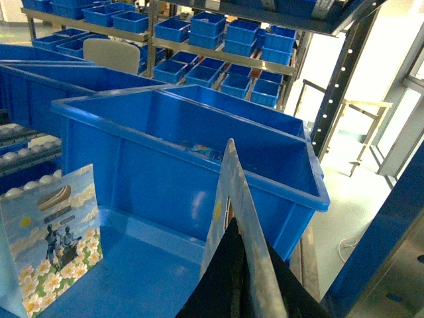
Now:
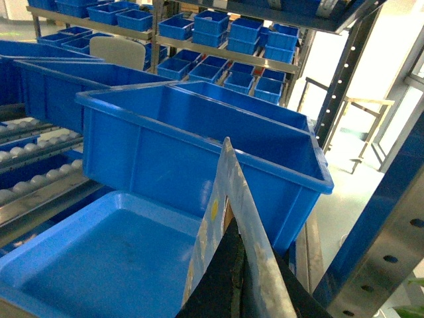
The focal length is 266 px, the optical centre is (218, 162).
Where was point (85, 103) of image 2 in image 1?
[61, 112]
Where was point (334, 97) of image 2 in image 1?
[331, 101]
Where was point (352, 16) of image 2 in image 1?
[348, 18]
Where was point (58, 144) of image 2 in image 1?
[41, 153]
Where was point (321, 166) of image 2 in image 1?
[317, 179]
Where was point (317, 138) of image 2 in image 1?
[314, 144]
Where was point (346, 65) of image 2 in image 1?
[343, 68]
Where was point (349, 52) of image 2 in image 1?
[346, 54]
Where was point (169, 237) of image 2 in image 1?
[153, 257]
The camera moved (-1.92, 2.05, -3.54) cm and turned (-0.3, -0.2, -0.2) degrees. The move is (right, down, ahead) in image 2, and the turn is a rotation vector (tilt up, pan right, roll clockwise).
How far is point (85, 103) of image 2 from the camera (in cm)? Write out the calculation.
In image 1: (61, 112)
Lens distortion: small
Corrected for the turn = (61, 112) rotated by (0.3, 0.2, 0.2) degrees = (62, 110)
Shift in x = 62 - 85 = -23 px
Pixels from centre = 62 - 218 = -156 px
Depth = (focal length · move right - pixels from centre · move ahead) / shift = (266 · (-1.92) - (-156) · (-3.54)) / (-23) = (-510.72 - 552.24) / (-23) = -1062.96 / (-23) = 46.2 cm
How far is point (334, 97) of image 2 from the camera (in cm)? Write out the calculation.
In image 1: (331, 101)
Lens distortion: small
Corrected for the turn = (331, 101) rotated by (0.3, 0.2, 0.2) degrees = (332, 100)
Shift in y = 100 - 97 = 3 px, too small to triangulate
Depth ≈ 85.0 cm
